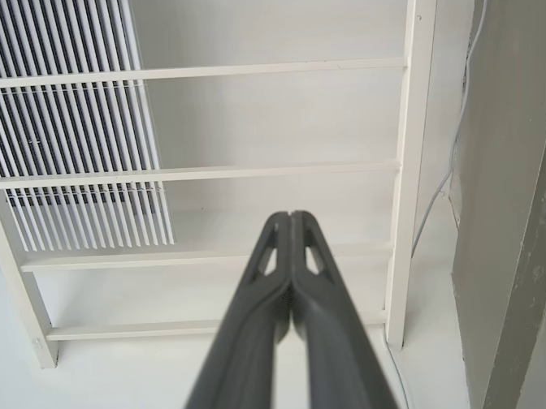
Is the point at [418, 285] at a shallower depth than the point at [535, 143]?
1: Yes
2: No
2

Given 36 cm, is the point at [315, 7] nearer the camera than that?
1: Yes
2: No
2

The point at [139, 138] vs the point at [448, 292]: is the first one farther from the camera?
1: No
2: Yes
1

If you measured straight from the point at [139, 138] to the point at [418, 285] with a ruler, what would you get?
1: 76 cm
2: 120 cm
1

